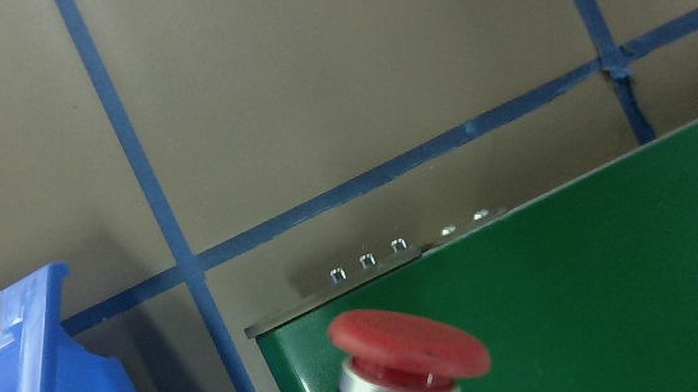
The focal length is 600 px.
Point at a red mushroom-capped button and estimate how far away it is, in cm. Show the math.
Position in the image: (406, 353)
Opposite edges: (329, 335), (486, 371)
Size in the image = √((486 - 329)² + (371 - 335)²) = 161 px
Real size ≈ 4.0 cm
Depth = focal length · real size / size in the image = 600 · 4.0 / 161 = 14.9 cm
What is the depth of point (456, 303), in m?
0.253
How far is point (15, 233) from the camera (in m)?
0.333
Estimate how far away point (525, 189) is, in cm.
30.9
